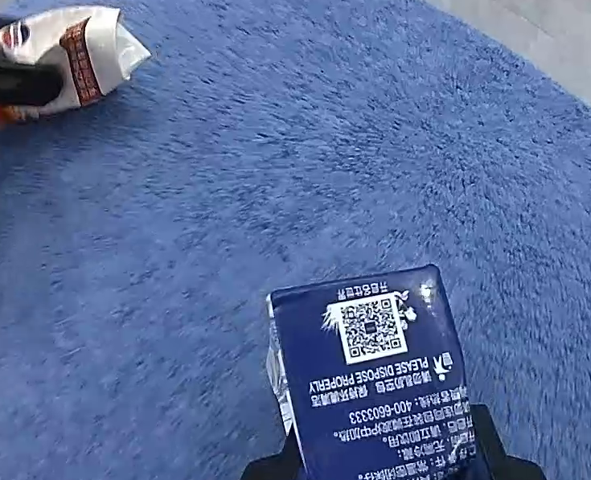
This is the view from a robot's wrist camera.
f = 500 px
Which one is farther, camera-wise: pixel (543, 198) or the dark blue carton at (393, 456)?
Pixel (543, 198).
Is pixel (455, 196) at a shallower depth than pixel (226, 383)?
No.
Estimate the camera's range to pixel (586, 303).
15.3 centimetres.
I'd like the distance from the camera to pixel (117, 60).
18.7 centimetres.
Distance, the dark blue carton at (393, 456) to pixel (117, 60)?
17.8 centimetres.
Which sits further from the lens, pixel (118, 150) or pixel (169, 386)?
Pixel (118, 150).
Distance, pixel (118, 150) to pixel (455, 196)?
13.3 centimetres.
